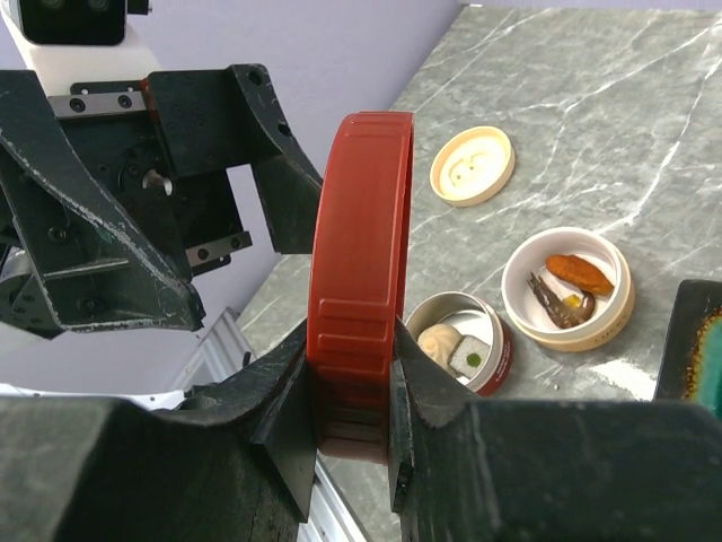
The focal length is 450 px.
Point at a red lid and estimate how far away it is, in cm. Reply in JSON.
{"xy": [362, 226], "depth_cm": 10.3}
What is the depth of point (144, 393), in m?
0.823
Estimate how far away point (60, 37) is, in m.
0.193
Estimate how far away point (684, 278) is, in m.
0.403
